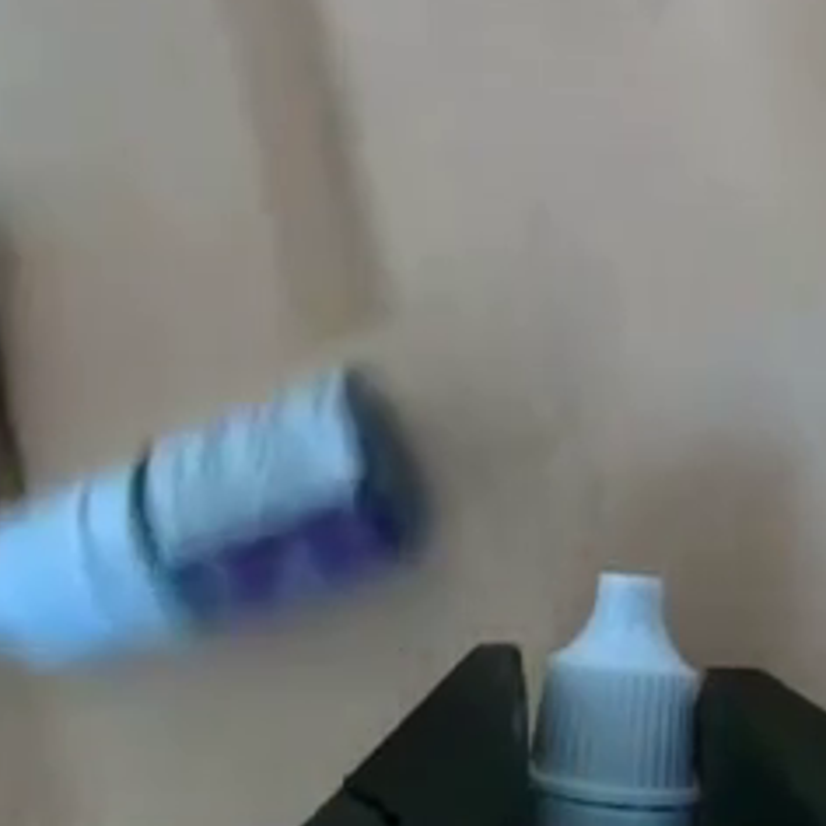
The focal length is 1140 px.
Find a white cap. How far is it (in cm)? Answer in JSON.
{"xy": [64, 600], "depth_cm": 10.2}
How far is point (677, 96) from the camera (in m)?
0.113
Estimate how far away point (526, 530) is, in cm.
11.3
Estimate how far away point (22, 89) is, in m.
0.120
